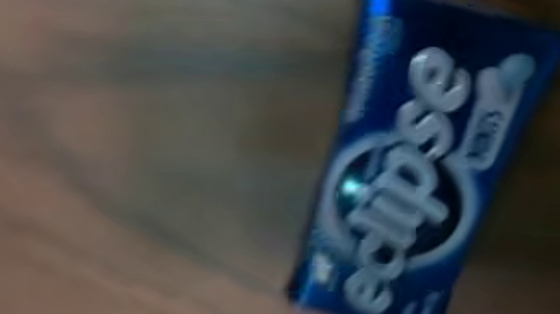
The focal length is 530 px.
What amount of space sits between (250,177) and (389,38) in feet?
0.18

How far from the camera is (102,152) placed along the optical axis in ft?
0.49

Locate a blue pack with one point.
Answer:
(428, 185)

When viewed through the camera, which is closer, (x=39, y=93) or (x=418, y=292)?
(x=418, y=292)

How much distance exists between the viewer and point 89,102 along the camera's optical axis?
146 mm

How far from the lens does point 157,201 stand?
15.2cm

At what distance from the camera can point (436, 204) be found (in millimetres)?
114

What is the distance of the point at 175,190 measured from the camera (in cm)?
14.9

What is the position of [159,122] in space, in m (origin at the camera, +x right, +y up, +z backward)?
(-0.031, 0.009, -0.143)

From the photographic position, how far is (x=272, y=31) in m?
0.13

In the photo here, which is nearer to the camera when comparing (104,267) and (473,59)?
(473,59)

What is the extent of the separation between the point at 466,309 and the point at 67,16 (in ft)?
0.42

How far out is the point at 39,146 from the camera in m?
0.16

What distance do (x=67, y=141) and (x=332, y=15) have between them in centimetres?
8.2

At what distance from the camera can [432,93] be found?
4.21 inches

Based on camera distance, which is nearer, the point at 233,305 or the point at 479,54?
the point at 479,54

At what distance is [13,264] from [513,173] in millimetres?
152

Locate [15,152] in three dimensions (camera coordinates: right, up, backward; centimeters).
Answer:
(-7.4, 0.1, -15.8)
